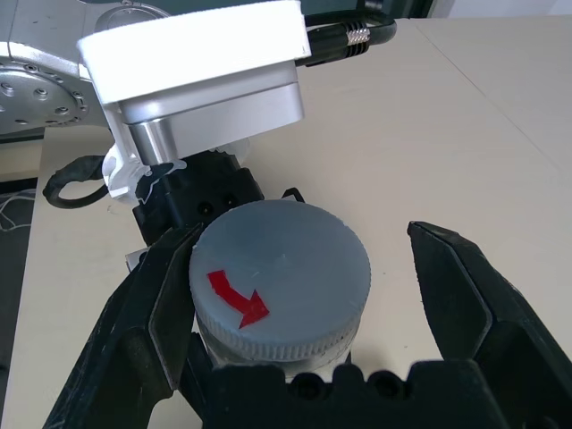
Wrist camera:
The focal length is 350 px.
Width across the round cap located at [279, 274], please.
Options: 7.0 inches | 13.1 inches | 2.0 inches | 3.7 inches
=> 2.0 inches
